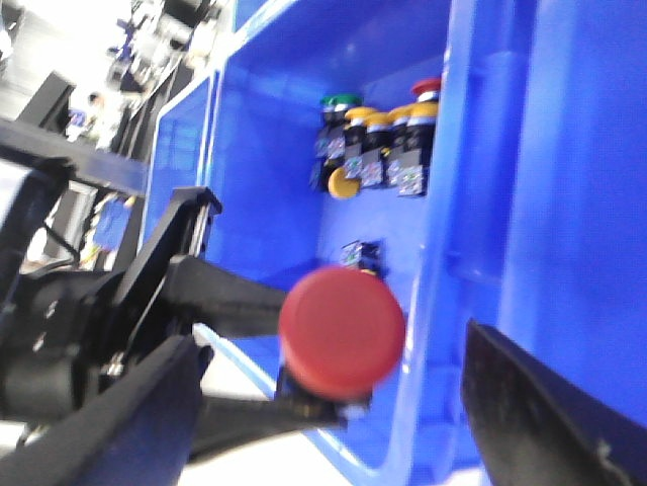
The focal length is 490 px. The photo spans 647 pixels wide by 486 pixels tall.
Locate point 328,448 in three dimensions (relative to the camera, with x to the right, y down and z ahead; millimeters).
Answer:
(0, 113, 262)

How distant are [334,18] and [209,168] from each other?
0.23m

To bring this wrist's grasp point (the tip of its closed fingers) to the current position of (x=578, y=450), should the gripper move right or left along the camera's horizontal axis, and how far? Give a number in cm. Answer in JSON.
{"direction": "right", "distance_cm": 3.4}

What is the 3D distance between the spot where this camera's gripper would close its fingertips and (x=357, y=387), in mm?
28

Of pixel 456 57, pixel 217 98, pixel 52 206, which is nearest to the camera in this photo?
pixel 52 206

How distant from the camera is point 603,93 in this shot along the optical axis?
19.1 centimetres

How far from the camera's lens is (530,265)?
177 millimetres

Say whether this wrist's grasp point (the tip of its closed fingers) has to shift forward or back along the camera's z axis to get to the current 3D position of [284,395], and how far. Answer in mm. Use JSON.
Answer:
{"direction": "forward", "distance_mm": 59}

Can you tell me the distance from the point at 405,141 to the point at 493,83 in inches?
10.31

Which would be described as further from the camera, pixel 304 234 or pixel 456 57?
pixel 304 234

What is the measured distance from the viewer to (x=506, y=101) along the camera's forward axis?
0.23m

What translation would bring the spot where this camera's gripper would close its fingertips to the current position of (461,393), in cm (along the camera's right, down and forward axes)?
(3.2, 0.7, 0.3)

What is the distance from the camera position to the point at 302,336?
145mm

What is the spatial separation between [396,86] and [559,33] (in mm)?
374

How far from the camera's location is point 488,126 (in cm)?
23.0

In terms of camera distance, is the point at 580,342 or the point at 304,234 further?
the point at 304,234

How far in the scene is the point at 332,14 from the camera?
0.47m

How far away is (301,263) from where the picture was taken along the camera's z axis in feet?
2.14

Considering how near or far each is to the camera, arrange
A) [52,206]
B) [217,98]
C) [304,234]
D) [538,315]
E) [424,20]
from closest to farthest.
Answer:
[538,315], [52,206], [424,20], [217,98], [304,234]

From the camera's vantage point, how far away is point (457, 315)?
221 mm

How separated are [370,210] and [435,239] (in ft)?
1.17

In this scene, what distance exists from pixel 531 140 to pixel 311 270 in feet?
1.60

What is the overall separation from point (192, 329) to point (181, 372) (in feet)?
0.37

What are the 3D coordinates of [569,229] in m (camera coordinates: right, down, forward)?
(0.088, -0.001, 0.182)

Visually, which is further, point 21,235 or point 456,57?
point 456,57

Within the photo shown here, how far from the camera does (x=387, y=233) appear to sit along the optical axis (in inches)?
21.06

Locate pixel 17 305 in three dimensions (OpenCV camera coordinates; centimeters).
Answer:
(-11.2, 2.6, 18.1)
